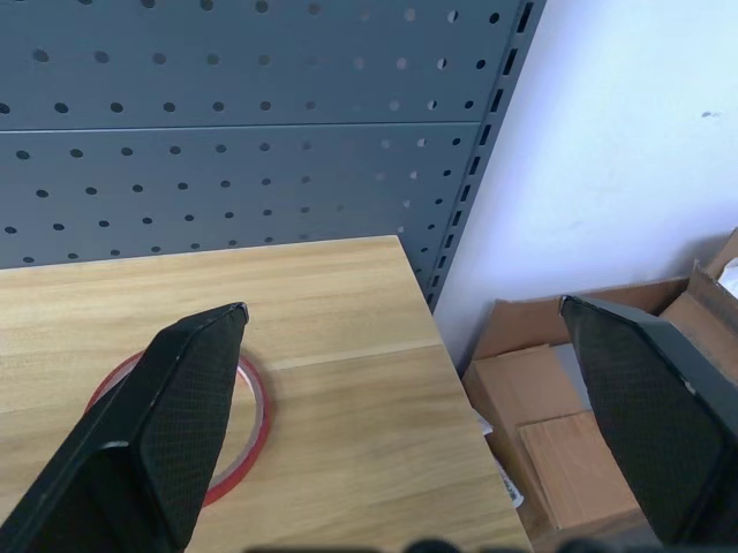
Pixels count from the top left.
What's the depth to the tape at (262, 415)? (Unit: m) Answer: The camera is 0.227 metres from the tape at (262, 415).
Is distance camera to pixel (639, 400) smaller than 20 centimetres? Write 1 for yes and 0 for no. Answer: 1
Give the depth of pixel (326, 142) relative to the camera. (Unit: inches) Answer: The camera is 10.6 inches from pixel (326, 142).
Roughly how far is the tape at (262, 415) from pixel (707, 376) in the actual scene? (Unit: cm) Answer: Approximately 19.7 centimetres.
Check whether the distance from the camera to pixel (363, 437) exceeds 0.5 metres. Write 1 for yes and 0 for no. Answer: 0
